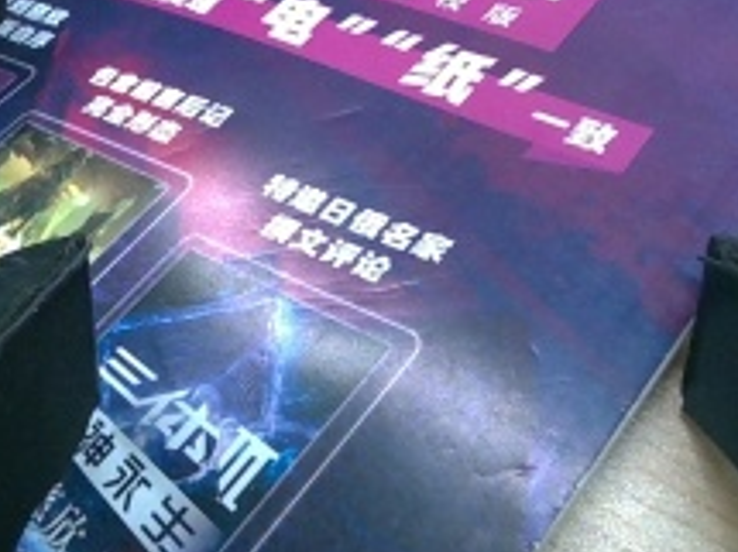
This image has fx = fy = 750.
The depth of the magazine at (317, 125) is 12 centimeters.
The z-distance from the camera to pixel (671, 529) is 10 centimeters.
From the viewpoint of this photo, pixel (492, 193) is 11 centimeters away.
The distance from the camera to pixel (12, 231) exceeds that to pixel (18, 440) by 5 centimeters.
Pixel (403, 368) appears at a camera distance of 10 centimeters.
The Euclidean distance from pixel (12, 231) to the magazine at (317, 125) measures 5 centimeters.
